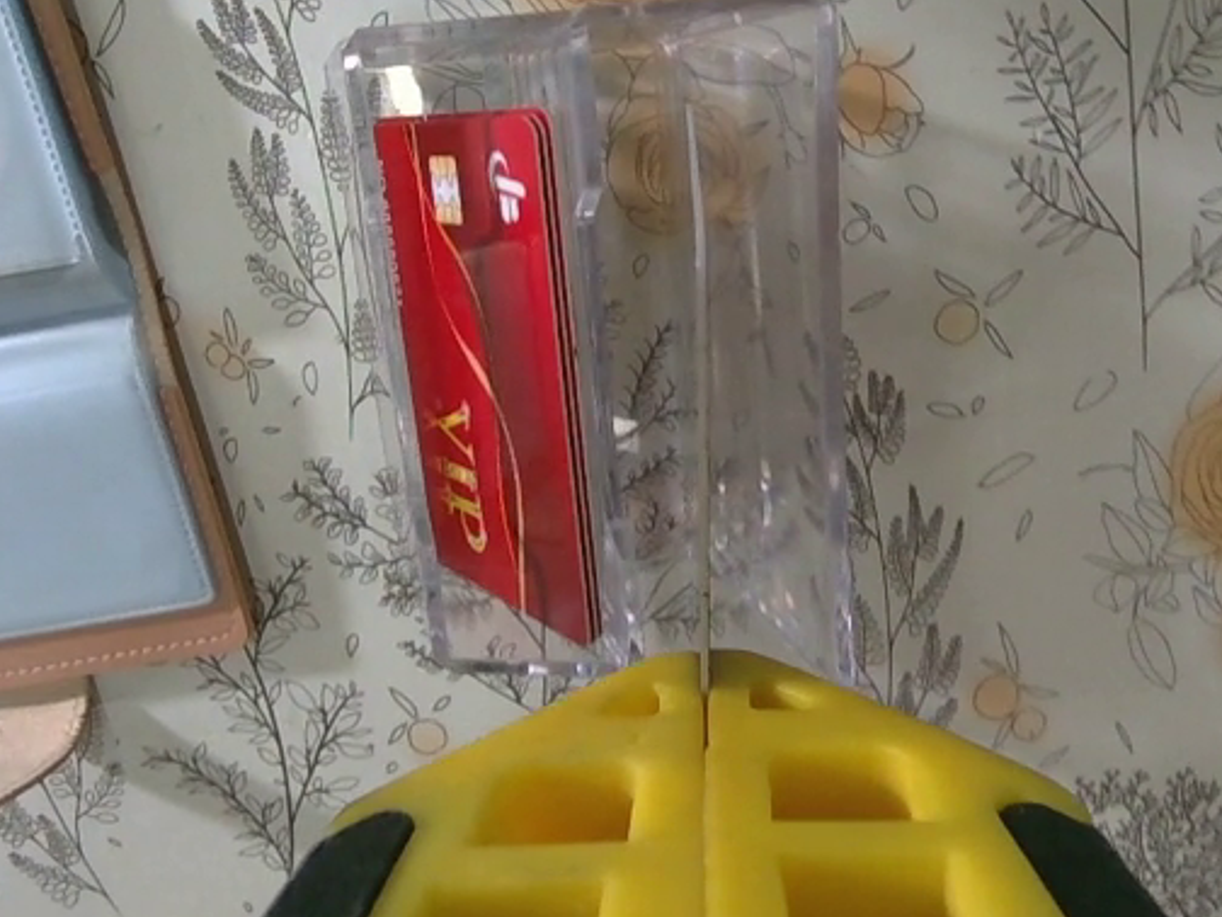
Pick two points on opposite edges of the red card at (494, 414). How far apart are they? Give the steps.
True span ~ 8.4 cm
Edges: (461, 116), (517, 608)
Span in the image = sqrt((517 - 461)**2 + (608 - 116)**2) = 495 px
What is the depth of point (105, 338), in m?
0.178
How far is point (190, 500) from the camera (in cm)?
18.9
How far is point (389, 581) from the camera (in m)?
0.203
